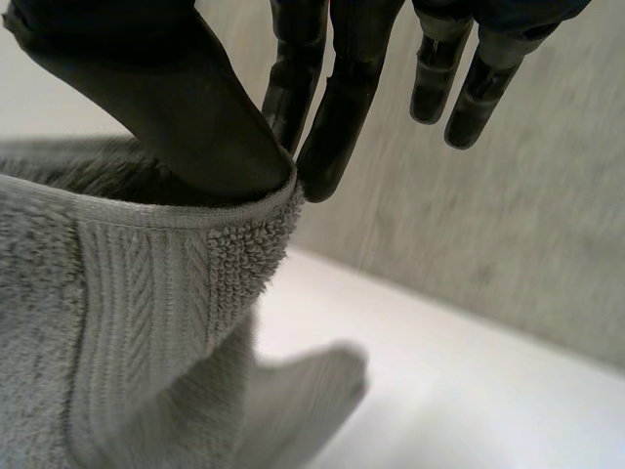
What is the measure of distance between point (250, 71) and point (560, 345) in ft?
2.49

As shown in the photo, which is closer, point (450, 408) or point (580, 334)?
point (450, 408)

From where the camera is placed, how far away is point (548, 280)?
552 mm

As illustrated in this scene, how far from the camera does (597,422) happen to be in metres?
0.37

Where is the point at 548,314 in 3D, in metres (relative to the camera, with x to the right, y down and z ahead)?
(0.348, 0.121, 0.555)

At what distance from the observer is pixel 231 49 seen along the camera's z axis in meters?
0.86

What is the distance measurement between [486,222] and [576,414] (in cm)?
29.0

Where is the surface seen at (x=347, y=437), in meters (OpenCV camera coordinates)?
(0.027, 0.149, 0.276)

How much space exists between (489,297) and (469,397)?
0.27 meters

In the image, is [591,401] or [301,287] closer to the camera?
[591,401]

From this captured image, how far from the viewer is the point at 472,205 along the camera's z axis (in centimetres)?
60.2

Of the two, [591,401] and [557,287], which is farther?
[557,287]

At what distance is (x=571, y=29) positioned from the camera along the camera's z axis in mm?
516

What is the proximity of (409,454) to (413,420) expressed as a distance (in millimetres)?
41

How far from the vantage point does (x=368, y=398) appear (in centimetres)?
32.5

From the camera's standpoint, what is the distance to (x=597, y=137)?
1.672ft

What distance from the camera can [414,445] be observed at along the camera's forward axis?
281 millimetres
